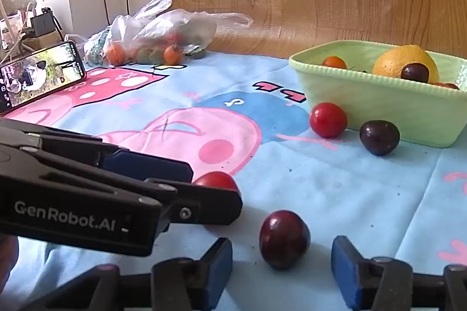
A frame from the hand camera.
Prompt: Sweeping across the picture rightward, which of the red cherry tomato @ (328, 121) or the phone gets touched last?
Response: The red cherry tomato.

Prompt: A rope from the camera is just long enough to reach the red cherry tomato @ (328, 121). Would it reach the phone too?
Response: No.

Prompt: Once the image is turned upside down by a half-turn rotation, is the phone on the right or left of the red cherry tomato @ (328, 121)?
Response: Right.

